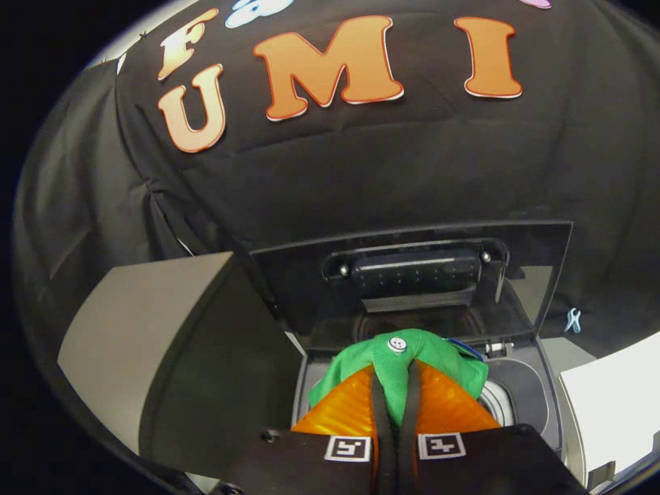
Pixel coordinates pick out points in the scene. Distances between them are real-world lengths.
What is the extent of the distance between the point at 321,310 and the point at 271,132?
2.017ft

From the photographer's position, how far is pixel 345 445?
59mm

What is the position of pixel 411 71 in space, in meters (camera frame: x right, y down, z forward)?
(0.167, -0.520, 0.511)

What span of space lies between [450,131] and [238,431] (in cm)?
82.0

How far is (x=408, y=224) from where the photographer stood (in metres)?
0.775

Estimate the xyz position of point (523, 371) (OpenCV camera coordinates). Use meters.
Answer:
(0.270, 0.211, 0.272)

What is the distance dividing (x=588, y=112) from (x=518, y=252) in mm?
711

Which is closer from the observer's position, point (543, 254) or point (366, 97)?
point (543, 254)

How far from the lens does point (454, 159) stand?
2.045 ft

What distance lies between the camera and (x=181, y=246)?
109.5cm

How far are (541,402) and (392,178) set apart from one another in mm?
686

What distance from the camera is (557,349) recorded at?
87.0cm

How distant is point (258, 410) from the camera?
0.292 metres

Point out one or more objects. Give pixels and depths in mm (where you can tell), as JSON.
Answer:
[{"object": "grey panel", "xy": [145, 337]}, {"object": "handle bar", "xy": [414, 268], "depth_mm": 272}, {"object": "small white button", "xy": [397, 345], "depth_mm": 133}, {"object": "washer", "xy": [527, 398], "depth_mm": 248}]

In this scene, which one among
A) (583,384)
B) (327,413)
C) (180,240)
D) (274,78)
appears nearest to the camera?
(327,413)

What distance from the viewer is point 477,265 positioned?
0.832 feet

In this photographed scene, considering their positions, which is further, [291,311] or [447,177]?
[447,177]

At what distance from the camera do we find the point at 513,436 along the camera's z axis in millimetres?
46
